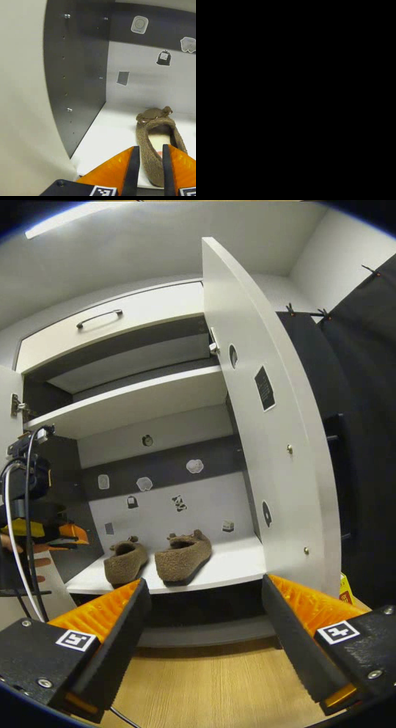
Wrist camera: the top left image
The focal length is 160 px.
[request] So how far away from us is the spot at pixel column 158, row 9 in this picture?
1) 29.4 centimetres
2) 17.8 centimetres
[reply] 1
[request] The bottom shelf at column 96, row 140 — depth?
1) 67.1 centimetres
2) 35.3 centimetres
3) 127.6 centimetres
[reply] 2
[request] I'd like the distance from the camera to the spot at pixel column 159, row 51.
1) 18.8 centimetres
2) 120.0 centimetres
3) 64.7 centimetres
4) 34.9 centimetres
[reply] 4
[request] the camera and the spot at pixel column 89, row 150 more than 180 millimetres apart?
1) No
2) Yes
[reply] 2
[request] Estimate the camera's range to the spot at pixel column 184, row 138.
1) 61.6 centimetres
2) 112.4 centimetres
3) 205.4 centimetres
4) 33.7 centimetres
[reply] 4
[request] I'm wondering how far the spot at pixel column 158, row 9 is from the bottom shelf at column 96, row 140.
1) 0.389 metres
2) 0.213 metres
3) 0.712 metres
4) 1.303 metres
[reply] 1
